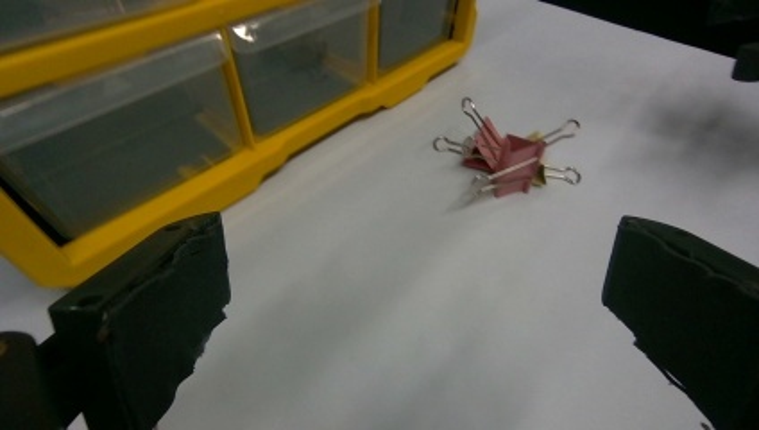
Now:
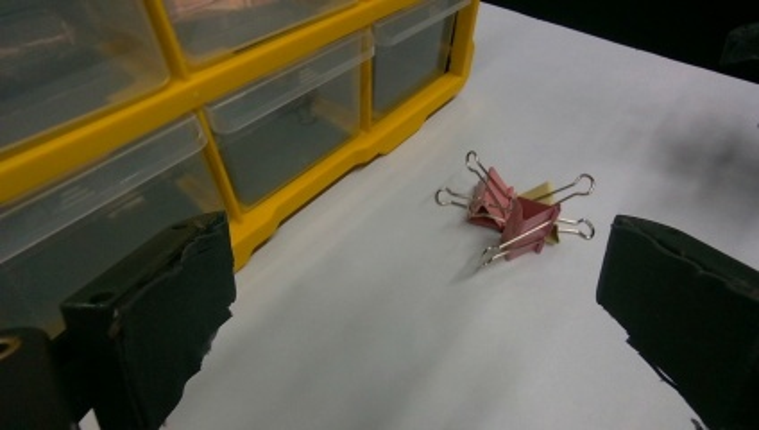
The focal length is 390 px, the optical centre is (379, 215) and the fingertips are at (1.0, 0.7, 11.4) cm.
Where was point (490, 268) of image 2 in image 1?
[480, 202]
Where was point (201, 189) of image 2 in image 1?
[218, 121]
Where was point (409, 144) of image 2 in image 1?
[411, 101]
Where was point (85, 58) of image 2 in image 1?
out of view
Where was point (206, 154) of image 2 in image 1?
[226, 74]
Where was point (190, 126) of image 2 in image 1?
[213, 43]
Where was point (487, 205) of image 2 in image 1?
[480, 145]
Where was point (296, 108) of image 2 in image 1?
[308, 65]
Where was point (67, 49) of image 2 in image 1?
out of view
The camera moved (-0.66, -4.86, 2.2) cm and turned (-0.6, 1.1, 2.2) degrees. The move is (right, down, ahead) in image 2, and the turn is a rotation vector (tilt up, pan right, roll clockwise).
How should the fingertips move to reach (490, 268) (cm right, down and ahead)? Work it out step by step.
Match in image 1: (480, 202)
Lens distortion: small
Without the rotation = (480, 202) rotated by (0.6, -1.1, -2.2) degrees = (471, 194)
Disparity in y = 194 − 268 = -74 px
Pixels from centre = 194 − 215 = -21 px
Depth = (focal length × move down − pixels from centre × move ahead) ÷ disparity = (390 × (-4.86) − (-21) × 2.2) ÷ (-74) = (-1895.4 − (-46.2)) ÷ (-74) = -1849.2 ÷ (-74) = 25.0 cm
Right of the camera = (x − centre x) × depth ÷ focal length = (490 − 379) × 25.0 ÷ 390 = 7.1 cm
Down from the camera = (y − centre y) × depth ÷ focal length = (268 − 215) × 25.0 ÷ 390 = 3.4 cm
From the fingertips = (right, down, depth) − fingertips = (7.1, 3.4, 25.0) − (1.0, 0.7, 11.4) = (6.1, 2.7, 13.6) cm
Between the fingers? no
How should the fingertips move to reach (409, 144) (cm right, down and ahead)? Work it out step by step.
Match in image 1: (411, 101)
Lens distortion: small
Without the rotation = (411, 101) rotated by (0.6, -1.1, -2.2) degrees = (399, 96)
Disparity in y = 96 − 144 = -48 px
Pixels from centre = 96 − 215 = -119 px
Depth = (focal length × move down − pixels from centre × move ahead) ÷ disparity = (390 × (-4.86) − (-119) × 2.2) ÷ (-48) = (-1895.4 − (-261.8)) ÷ (-48) = -1633.6 ÷ (-48) = 34.0 cm
Right of the camera = (x − centre x) × depth ÷ focal length = (409 − 379) × 34.0 ÷ 390 = 2.6 cm
Down from the camera = (y − centre y) × depth ÷ focal length = (144 − 215) × 34.0 ÷ 390 = -6.2 cm
From the fingertips = (right, down, depth) − fingertips = (2.6, -6.2, 34.0) − (1.0, 0.7, 11.4) = (1.6, -6.9, 22.6) cm
Between the fingers? no
